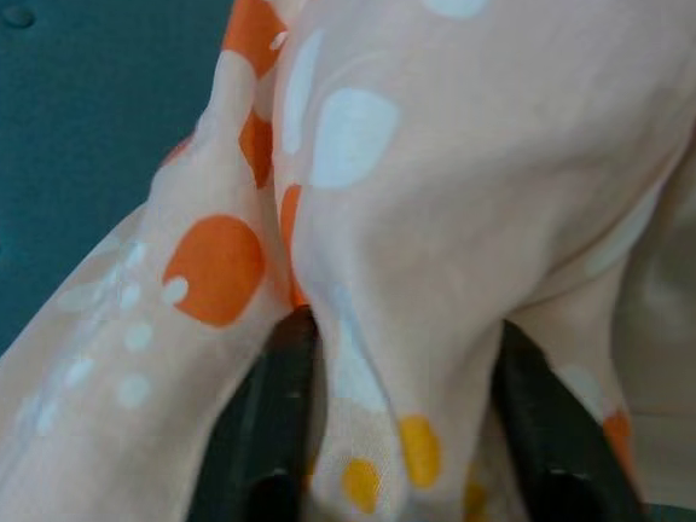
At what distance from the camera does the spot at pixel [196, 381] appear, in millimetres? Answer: The depth is 97mm.
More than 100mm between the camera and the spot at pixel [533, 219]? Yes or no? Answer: No
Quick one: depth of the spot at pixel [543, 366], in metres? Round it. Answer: Its depth is about 0.09m.
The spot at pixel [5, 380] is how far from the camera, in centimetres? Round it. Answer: The camera is 14cm from the spot at pixel [5, 380].
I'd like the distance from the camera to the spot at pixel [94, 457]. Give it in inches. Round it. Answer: About 4in.
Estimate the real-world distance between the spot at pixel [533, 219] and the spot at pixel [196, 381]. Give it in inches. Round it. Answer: The distance is about 3in.
